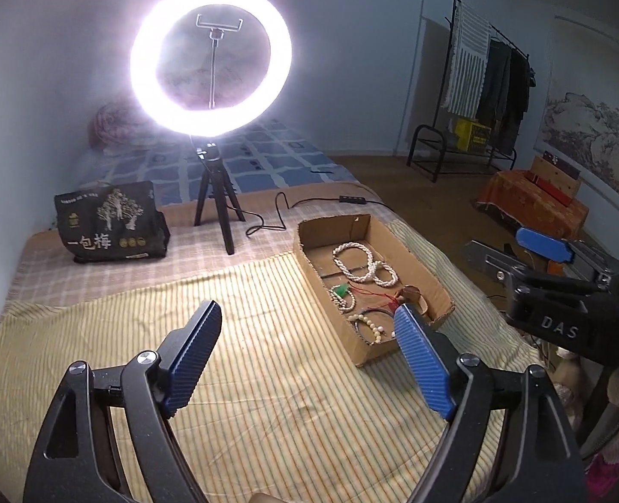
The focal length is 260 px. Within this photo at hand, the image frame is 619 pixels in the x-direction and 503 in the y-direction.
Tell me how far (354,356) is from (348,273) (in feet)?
0.534

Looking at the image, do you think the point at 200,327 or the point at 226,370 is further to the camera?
the point at 226,370

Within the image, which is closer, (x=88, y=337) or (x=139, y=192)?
(x=88, y=337)

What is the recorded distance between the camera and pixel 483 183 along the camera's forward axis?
1.954 meters

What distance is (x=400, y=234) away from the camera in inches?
22.47

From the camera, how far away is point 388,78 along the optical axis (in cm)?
167.8

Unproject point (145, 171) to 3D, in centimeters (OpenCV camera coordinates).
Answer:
(-57.1, -26.9, 76.3)

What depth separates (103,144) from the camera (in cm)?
82.5

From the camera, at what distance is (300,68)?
143.2 centimetres

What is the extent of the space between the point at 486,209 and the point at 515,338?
1453 millimetres

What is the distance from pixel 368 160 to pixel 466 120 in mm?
952

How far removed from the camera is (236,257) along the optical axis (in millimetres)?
476

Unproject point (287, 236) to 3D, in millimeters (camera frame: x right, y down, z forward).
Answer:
(-46, -31, 540)

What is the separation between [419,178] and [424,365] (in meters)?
1.977

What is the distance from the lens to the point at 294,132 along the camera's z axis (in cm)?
127.0

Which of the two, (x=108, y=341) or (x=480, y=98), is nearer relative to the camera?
(x=108, y=341)

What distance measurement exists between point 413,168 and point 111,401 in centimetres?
221.5

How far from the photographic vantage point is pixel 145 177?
730 millimetres

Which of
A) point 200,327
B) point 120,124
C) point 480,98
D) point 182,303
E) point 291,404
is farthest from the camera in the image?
point 480,98

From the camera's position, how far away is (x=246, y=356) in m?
0.325

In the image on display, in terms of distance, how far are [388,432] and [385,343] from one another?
11.7 cm

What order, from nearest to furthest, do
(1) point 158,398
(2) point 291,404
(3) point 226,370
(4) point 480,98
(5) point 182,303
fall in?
(1) point 158,398 < (2) point 291,404 < (3) point 226,370 < (5) point 182,303 < (4) point 480,98

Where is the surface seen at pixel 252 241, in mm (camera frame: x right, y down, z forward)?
(-112, -19, 516)
